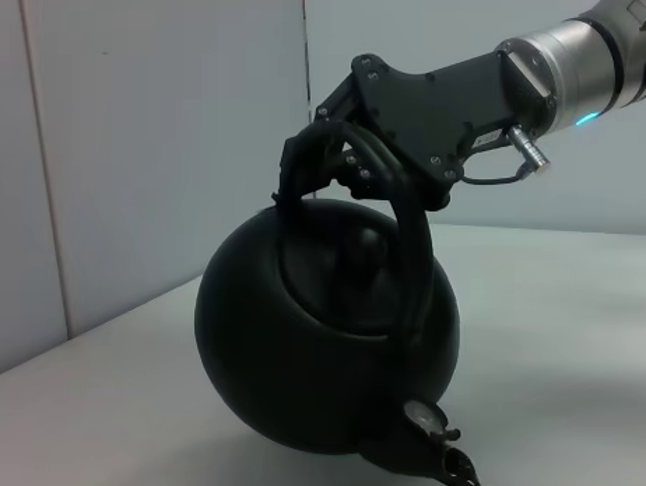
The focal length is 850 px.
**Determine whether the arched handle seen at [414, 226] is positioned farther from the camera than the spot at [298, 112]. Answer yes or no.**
No

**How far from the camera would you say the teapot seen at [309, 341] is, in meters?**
Roughly 0.360 m

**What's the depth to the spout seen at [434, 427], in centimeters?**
Roughly 35.0 cm

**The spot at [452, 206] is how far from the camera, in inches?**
Roughly 36.6 in

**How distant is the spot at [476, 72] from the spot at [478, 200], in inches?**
Roughly 20.4 in

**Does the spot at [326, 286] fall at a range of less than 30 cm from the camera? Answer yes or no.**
No

